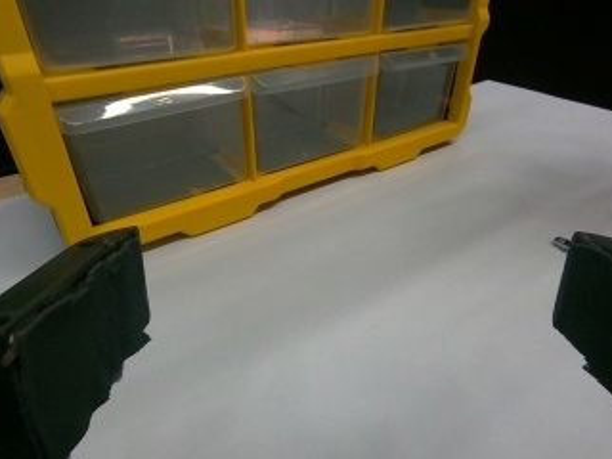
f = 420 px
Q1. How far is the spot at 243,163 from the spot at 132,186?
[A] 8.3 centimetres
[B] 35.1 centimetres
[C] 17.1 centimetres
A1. A

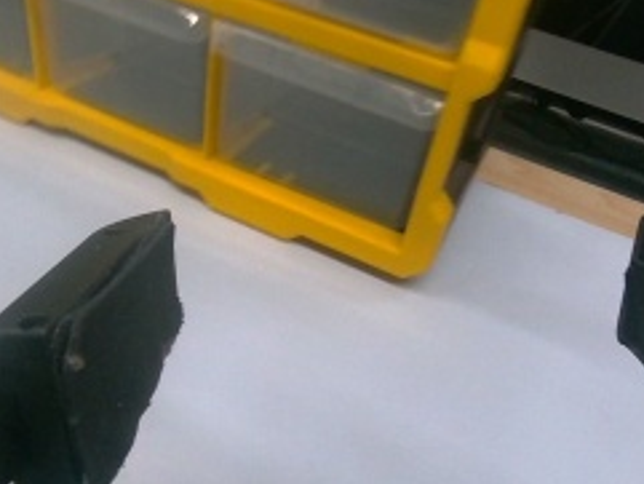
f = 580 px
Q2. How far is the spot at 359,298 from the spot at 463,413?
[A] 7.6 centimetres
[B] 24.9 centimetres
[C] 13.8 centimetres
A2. A

